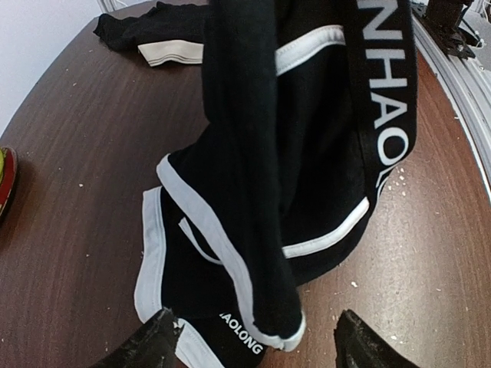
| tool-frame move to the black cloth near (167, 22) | 14 cm to the left; 20 cm up; 36 cm forward |
